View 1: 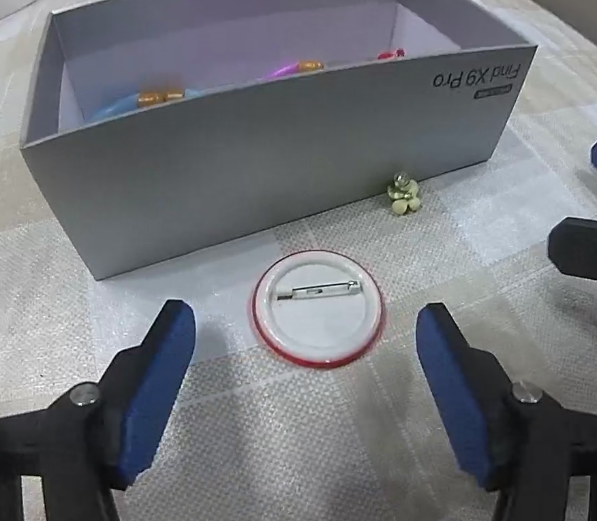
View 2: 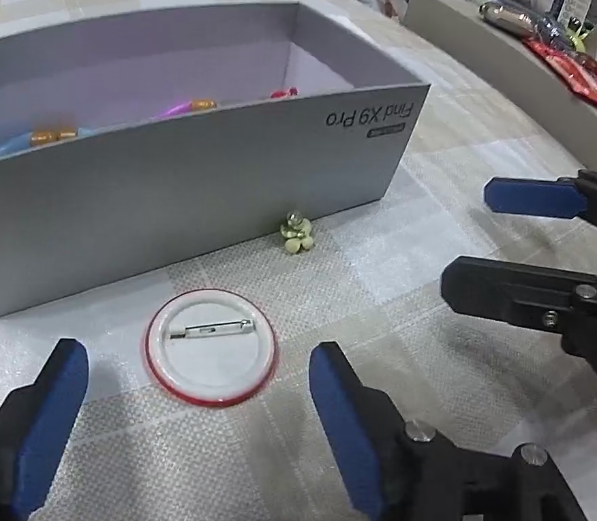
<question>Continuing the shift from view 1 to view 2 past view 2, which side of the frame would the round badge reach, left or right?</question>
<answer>Left.</answer>
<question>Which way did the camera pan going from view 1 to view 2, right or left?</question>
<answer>Right.</answer>
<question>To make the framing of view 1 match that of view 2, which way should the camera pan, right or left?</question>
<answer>Right.</answer>
